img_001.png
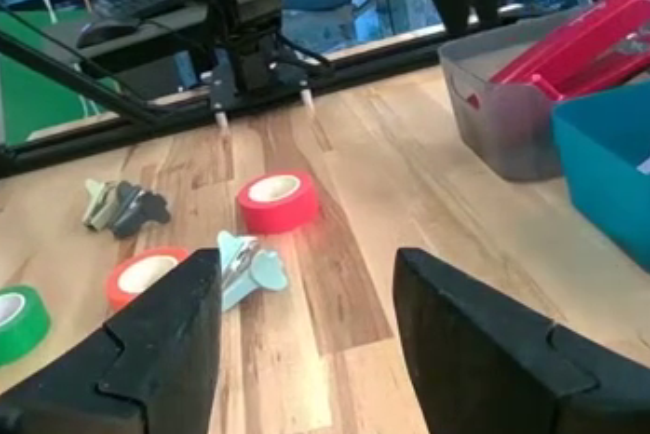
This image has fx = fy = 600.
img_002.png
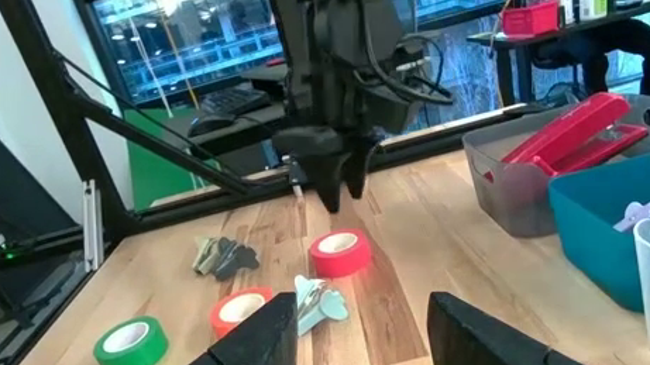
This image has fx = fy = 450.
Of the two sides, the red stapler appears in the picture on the right.
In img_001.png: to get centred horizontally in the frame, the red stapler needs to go left.
